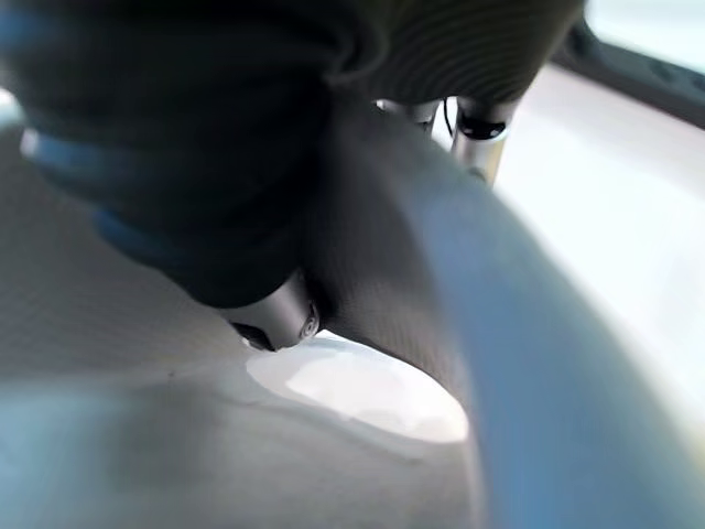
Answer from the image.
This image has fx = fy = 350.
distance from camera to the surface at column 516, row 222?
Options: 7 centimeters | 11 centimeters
7 centimeters
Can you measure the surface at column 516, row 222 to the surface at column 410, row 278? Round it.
2 centimeters.
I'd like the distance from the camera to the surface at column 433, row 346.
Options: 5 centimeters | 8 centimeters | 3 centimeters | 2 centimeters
8 centimeters
